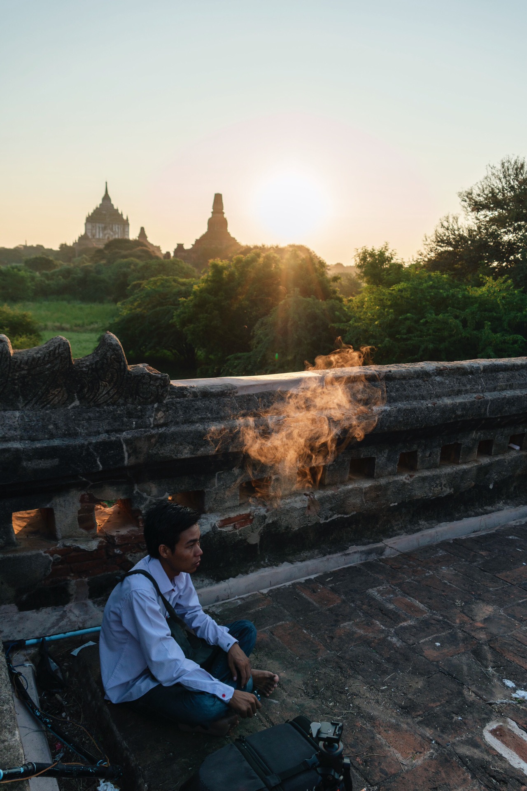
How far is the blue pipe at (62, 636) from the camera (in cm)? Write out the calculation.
Opposite edges: (24, 643), (100, 628)
Physical size ≈ 33.8 cm
Size in the image = sqrt((100 - 24)^2 + (643 - 628)^2) = 77 px
Focal length ≈ 570 px
Distance = focal length * physical size / size in the image = 570 * 33.8 / 77 = 250.2 cm
